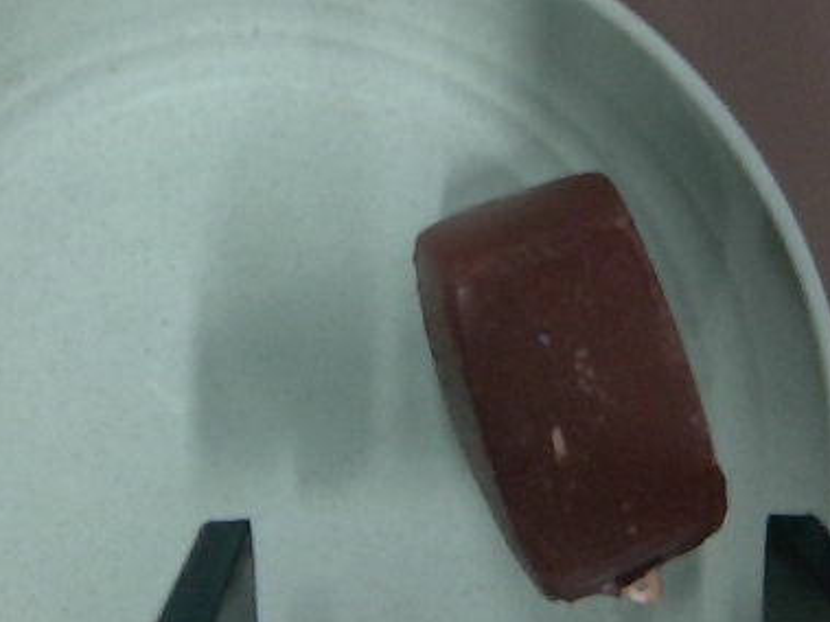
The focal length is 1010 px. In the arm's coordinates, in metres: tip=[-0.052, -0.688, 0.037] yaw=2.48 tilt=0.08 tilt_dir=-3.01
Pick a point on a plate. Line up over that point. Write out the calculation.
Plate: at (77, 202)
Where the gripper would land: (504, 557)
Error right in the picture ≈ -0.073 m
Error up in the picture ≈ 0.056 m
Picture right, in the arm's axes = (cos(yaw), sin(yaw)) = (cos(2.48), sin(2.48)) = (-0.789, 0.614)
Picture up, in the arm's axes = (-sin(yaw), cos(yaw)) = (-0.614, -0.789)
Move = error right × picture right + error up × picture up = -0.073 × (-0.789, 0.614) + 0.056 × (-0.614, -0.789) = (0.023, -0.089) m
New position = tip + move = (-0.052, -0.688) + (0.023, -0.089) = (-0.029, -0.777) m
Distance to move = √(0.023² + (-0.089)²) = 0.092 m
Already lined up (within 0.02 m)? 0.092 ≥ 0.02, so no
